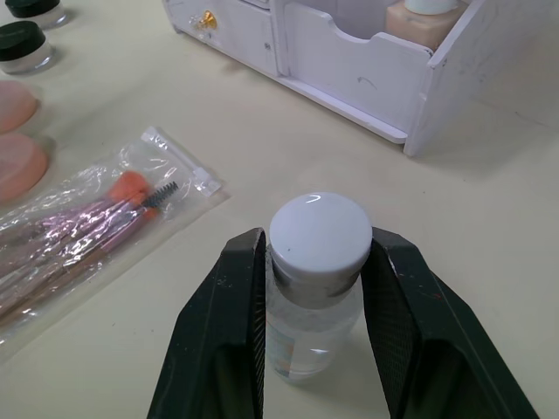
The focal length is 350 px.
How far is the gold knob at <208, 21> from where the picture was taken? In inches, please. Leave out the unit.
11.4
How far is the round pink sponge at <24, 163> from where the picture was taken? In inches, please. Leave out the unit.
9.5
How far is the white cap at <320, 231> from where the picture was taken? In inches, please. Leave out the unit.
3.3
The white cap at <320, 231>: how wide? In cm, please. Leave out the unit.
2.3
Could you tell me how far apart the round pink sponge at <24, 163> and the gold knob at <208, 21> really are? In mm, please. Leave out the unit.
181
